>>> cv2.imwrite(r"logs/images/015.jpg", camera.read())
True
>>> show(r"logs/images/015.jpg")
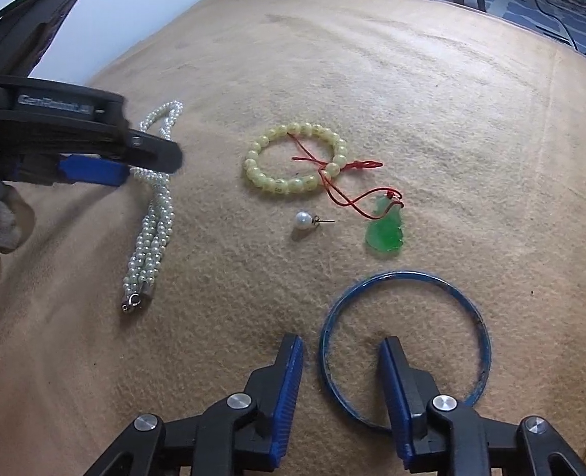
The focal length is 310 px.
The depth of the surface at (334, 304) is 12.9 cm.
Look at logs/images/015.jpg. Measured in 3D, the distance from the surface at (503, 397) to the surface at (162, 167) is 20.4 cm.
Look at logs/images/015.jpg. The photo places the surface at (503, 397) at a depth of 9.3 cm.
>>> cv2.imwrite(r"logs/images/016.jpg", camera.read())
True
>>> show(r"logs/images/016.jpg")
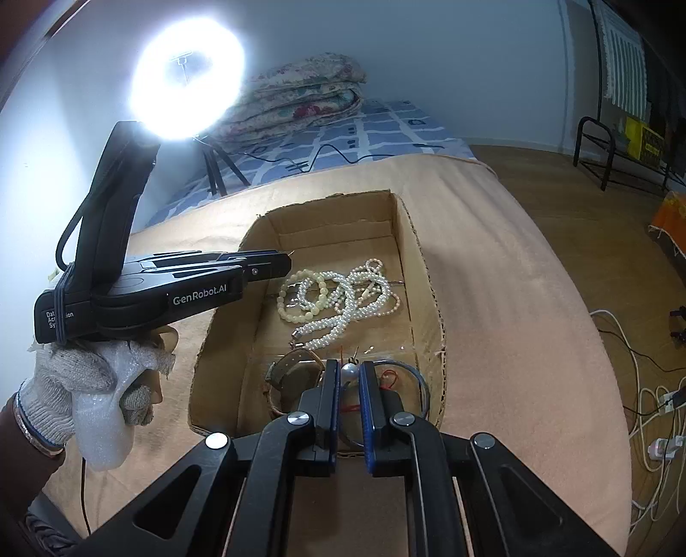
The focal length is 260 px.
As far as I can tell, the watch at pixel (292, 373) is 21.6 cm from the camera.
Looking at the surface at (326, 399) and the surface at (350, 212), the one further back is the surface at (350, 212).
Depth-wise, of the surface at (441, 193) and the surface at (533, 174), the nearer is the surface at (441, 193).
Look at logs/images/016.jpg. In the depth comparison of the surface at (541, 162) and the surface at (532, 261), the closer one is the surface at (532, 261).
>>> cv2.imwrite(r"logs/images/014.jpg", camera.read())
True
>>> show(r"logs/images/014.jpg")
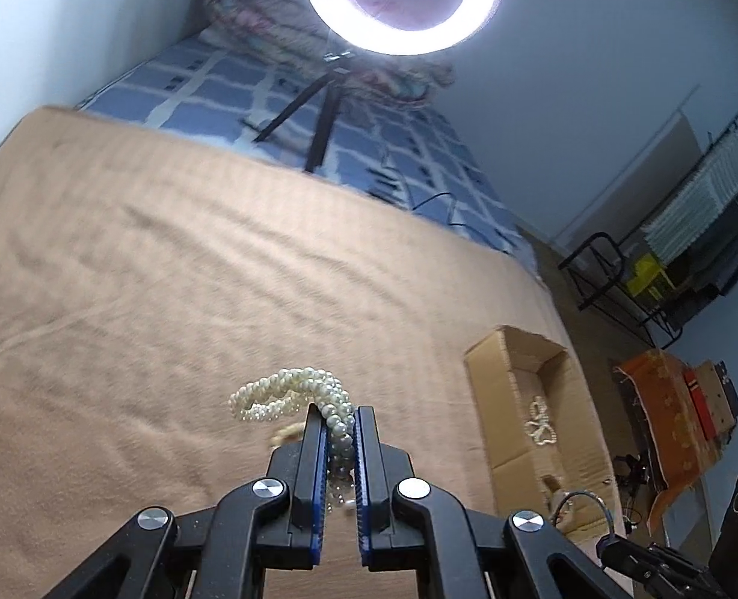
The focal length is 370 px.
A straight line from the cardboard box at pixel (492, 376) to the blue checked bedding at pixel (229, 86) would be 72.3 cm long.
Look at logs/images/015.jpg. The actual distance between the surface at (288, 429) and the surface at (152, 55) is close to 44.7 cm.
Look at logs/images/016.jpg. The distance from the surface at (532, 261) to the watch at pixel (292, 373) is 29.3 cm.
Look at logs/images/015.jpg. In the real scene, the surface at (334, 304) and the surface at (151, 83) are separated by 30.5 cm, point to point.
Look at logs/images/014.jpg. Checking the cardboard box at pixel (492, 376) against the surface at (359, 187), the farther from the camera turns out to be the surface at (359, 187).
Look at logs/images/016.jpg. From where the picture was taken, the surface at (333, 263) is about 30.5 cm away.
